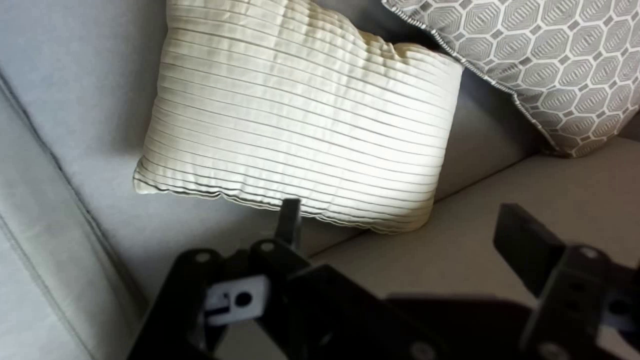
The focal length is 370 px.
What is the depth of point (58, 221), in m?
0.433
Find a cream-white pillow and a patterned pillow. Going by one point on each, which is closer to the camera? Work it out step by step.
Cream-white pillow: at (303, 108), depth ~ 41.4 cm
Patterned pillow: at (552, 49), depth ~ 48.9 cm
Comparison: 41.4 < 48.9
Answer: cream-white pillow
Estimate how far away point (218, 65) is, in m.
0.384
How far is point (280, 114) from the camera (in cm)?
40.9
